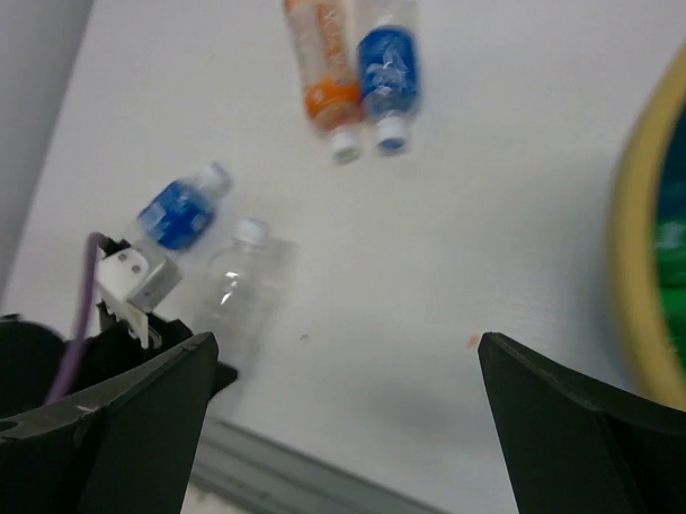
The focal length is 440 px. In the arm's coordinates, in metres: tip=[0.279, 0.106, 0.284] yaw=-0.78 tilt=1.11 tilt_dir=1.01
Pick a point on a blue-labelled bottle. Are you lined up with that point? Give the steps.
Blue-labelled bottle: at (388, 64)
Going straight down, the gripper lands at: (478, 363)
Gap right in the image ≈ -0.062 m
Gap up in the image ≈ 0.303 m
Image right, in the arm's axes = (cos(yaw), sin(yaw)) = (cos(-0.78), sin(-0.78)) = (0.711, -0.703)
Image up, in the arm's axes = (-sin(yaw), cos(yaw)) = (0.703, 0.711)
Move = gap right × image right + gap up × image up = -0.062 × (0.711, -0.703) + 0.303 × (0.703, 0.711) = (0.169, 0.259) m
New position = tip + move = (0.279, 0.106) + (0.169, 0.259) = (0.448, 0.365) m
Length of the move = √(0.169² + 0.259²) = 0.309 m
Lined up (within 0.02 m)? 0.309 ≥ 0.02, so no
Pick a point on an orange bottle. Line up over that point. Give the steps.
Orange bottle: at (330, 85)
Going straight down, the gripper lands at: (478, 363)
Gap right in the image ≈ -0.128 m
Gap up in the image ≈ 0.298 m
Image right, in the arm's axes = (cos(yaw), sin(yaw)) = (cos(-0.78), sin(-0.78)) = (0.711, -0.703)
Image up, in the arm's axes = (-sin(yaw), cos(yaw)) = (0.703, 0.711)
Move = gap right × image right + gap up × image up = -0.128 × (0.711, -0.703) + 0.298 × (0.703, 0.711) = (0.118, 0.302) m
New position = tip + move = (0.279, 0.106) + (0.118, 0.302) = (0.397, 0.408) m
Length of the move = √(0.118² + 0.302²) = 0.324 m
Lined up before the move (within 0.02 m)? 0.324 ≥ 0.02, so no
